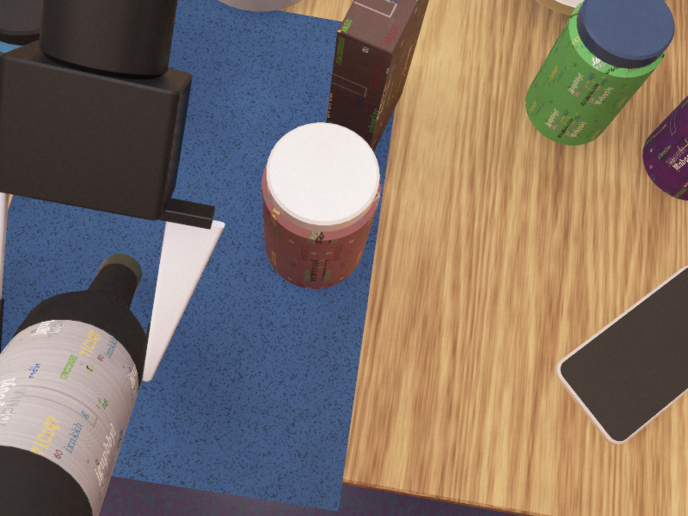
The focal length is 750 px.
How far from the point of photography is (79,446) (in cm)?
32.9

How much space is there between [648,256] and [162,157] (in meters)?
0.442

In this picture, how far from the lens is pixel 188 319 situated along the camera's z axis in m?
0.577

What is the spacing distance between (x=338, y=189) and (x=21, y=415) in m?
0.233

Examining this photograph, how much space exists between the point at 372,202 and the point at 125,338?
0.579 ft

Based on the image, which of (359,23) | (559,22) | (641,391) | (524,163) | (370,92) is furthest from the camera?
(559,22)

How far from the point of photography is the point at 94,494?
0.325m

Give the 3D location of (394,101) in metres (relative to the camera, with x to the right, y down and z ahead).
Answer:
(0.041, -0.129, 0.618)

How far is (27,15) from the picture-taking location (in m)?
0.493

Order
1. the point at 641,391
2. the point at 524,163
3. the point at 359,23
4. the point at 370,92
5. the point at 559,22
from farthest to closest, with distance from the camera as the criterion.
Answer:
the point at 559,22
the point at 524,163
the point at 641,391
the point at 370,92
the point at 359,23

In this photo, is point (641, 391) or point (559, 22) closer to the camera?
point (641, 391)

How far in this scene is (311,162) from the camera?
18.99 inches

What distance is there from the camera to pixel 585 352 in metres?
0.588

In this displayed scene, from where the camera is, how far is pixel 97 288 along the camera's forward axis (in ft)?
1.624

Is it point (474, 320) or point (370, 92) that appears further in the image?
point (474, 320)

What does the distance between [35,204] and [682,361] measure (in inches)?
20.71

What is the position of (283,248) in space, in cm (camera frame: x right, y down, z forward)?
(-4.2, -0.6, 52.6)

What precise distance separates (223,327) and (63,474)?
271 mm

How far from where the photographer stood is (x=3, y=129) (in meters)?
0.337

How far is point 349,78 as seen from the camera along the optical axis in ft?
1.682

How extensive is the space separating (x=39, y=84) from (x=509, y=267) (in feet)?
1.314

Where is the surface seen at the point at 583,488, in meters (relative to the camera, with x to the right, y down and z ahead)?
(0.179, 0.172, 0.561)

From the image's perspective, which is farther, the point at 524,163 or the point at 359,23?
the point at 524,163
